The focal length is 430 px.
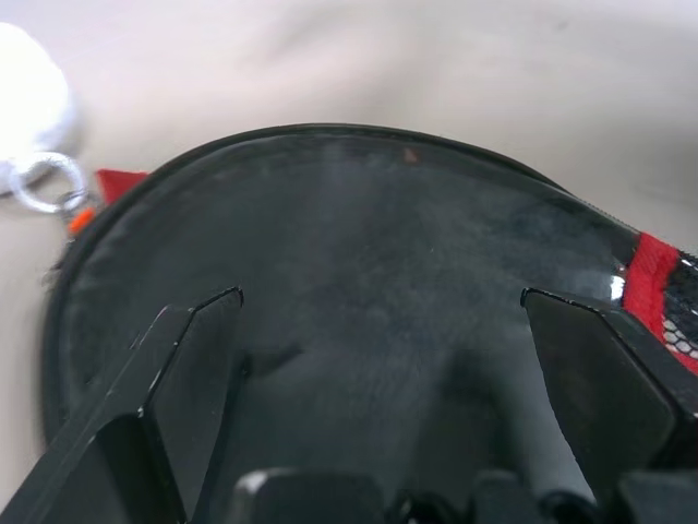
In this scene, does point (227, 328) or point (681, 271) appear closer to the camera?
point (227, 328)

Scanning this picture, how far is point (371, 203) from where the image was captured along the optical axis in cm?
15.0

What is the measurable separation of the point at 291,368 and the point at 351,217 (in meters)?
0.06

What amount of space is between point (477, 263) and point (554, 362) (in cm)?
5.3

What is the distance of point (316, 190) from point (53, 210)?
0.10m

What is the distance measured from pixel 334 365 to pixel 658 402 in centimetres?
7.2

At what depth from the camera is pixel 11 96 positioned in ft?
0.49

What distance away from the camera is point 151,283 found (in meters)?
0.12

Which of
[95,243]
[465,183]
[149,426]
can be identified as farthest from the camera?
[465,183]

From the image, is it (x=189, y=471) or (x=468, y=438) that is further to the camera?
(x=468, y=438)

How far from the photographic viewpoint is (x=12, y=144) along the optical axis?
0.15 meters

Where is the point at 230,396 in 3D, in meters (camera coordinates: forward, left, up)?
(0.098, 0.027, -0.030)

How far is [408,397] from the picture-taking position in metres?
0.11

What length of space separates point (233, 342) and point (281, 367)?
0.02 meters

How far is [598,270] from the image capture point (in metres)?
0.14

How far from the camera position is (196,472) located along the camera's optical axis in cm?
7.0

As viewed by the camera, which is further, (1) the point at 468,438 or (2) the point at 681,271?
(2) the point at 681,271

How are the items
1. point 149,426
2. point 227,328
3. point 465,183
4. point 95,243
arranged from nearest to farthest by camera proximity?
point 149,426
point 227,328
point 95,243
point 465,183

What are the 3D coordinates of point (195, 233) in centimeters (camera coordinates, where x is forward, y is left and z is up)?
(13.3, 4.7, 1.0)

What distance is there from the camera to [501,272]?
13.4cm

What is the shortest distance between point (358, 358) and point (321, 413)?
0.060 ft

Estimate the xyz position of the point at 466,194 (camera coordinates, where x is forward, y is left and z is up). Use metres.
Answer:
(0.156, -0.043, 0.026)

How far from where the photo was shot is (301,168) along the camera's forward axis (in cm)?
15.8
